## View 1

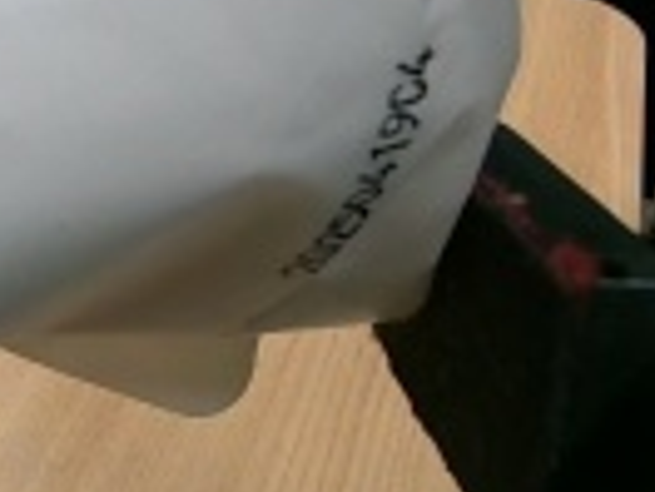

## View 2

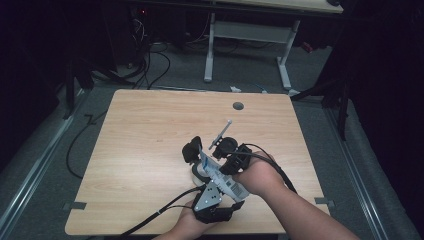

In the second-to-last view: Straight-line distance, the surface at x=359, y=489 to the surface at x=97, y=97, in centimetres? I get 16.3 centimetres.
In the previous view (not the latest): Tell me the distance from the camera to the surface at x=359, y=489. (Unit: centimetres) It's roughly 20.9 centimetres from the lens.
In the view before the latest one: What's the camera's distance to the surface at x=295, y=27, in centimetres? About 6.0 centimetres.
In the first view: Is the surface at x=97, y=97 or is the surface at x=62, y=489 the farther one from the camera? My answer is the surface at x=62, y=489.
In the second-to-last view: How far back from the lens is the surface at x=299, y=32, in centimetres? 6.0 centimetres, roughly.
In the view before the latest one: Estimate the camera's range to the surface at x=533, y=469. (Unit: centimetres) I'd estimate 8.1 centimetres.
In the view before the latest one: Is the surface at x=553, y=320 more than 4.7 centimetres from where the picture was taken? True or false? True
